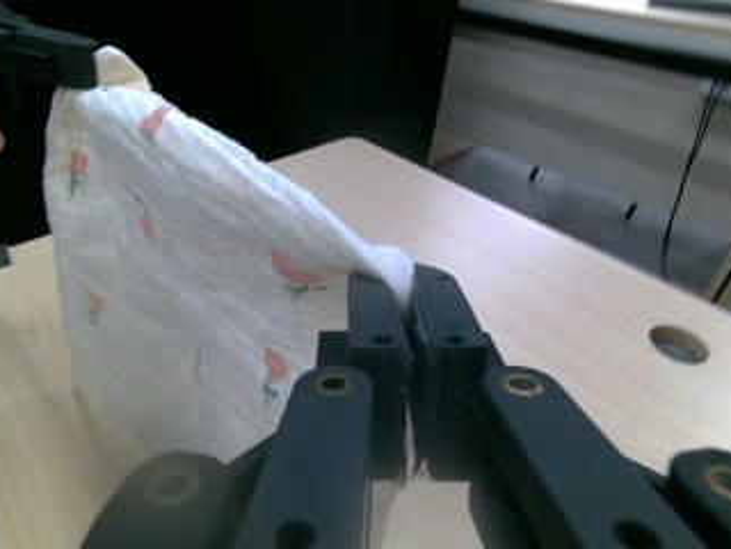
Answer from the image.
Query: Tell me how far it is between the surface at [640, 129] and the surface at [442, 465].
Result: Around 162.0 centimeters.
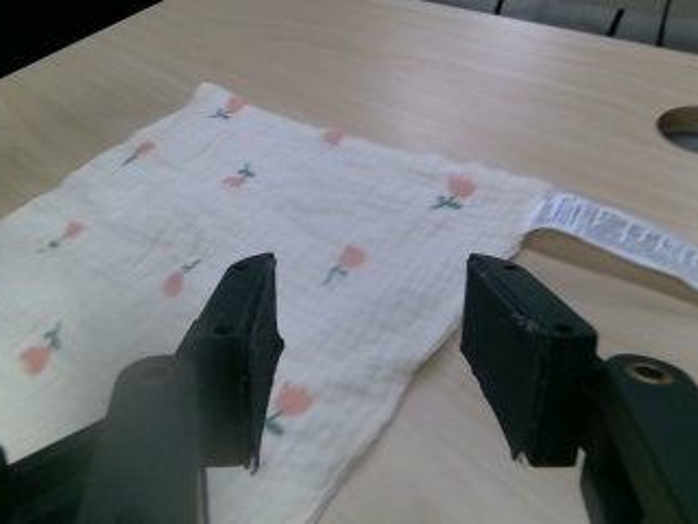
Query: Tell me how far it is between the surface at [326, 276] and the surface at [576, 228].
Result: Around 12.9 centimeters.
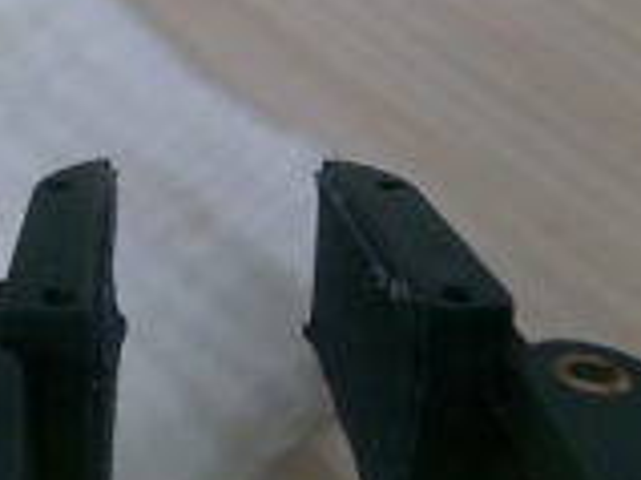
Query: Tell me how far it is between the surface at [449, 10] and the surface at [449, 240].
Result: Around 9.9 centimeters.
